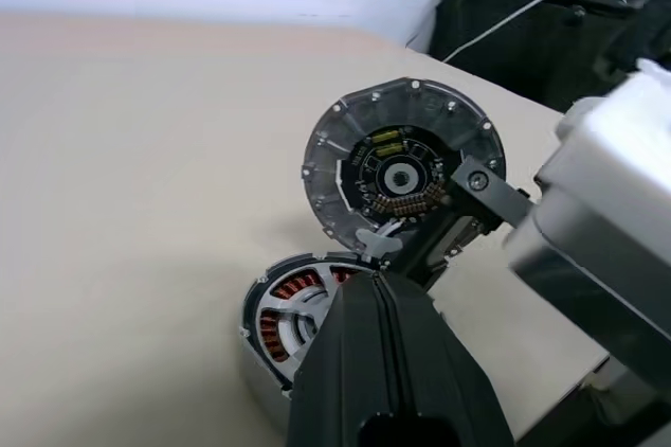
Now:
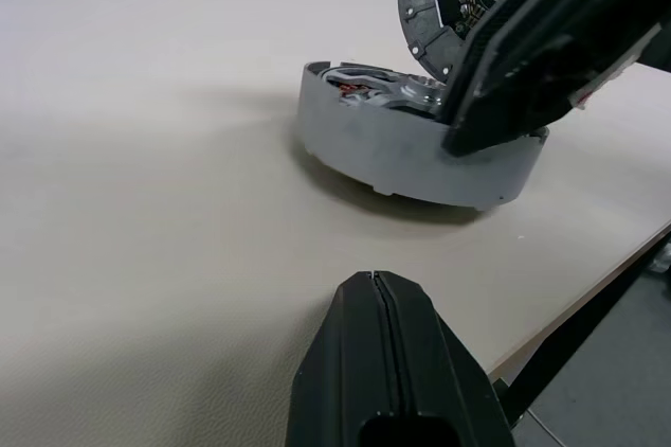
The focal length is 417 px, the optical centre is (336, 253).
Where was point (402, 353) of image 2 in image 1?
on the gripper
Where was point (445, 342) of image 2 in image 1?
on the gripper
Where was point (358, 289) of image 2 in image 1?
on the gripper
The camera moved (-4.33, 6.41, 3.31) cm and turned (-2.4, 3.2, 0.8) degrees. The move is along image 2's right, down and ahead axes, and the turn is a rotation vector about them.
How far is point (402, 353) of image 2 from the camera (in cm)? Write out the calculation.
Same point in image 1: it moves with the camera, so can't triangulate
Depth ≈ 6.5 cm
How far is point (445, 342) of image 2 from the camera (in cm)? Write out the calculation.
Same point in image 1: it moves with the camera, so can't triangulate
Depth ≈ 6.7 cm
